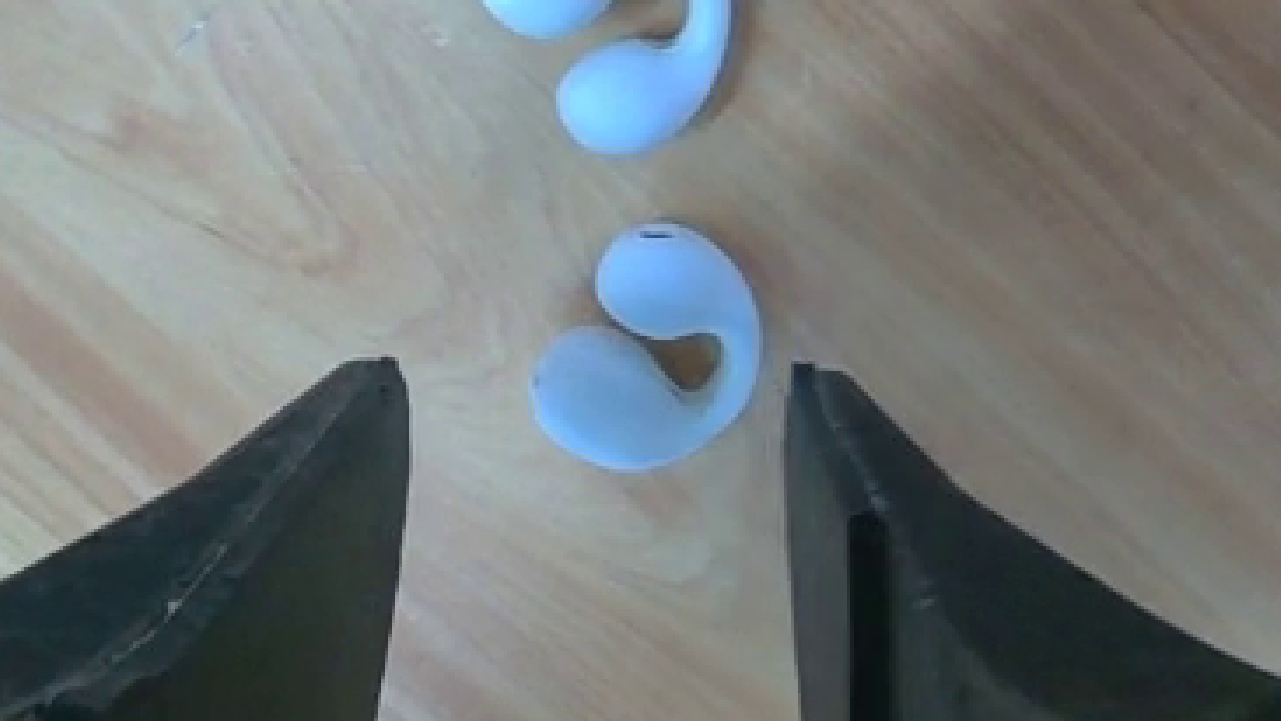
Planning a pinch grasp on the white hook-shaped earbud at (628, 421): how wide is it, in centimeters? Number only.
1.8
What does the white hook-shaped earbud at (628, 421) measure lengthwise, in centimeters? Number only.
2.8
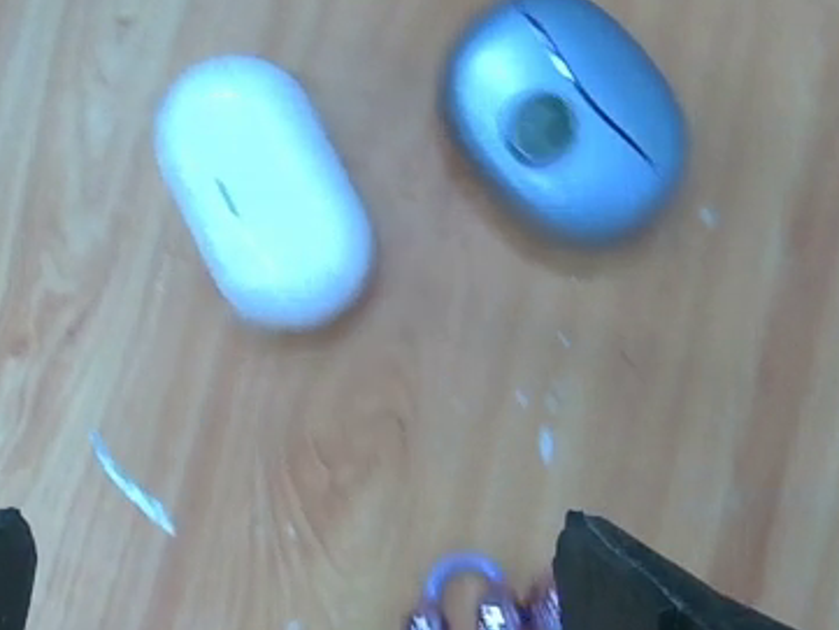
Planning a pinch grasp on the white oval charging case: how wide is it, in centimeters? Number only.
3.8
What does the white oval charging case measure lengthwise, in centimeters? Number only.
6.8
